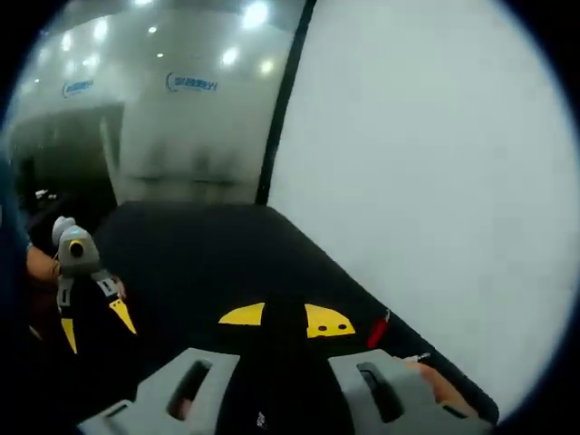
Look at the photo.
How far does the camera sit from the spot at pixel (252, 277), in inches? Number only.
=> 15.4
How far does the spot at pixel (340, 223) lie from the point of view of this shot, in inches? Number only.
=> 21.2
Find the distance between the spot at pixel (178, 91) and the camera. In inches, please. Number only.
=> 23.0
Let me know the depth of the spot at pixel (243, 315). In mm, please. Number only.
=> 86
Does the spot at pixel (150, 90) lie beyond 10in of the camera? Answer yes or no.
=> Yes.
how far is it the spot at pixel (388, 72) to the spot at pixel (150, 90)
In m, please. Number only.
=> 0.872
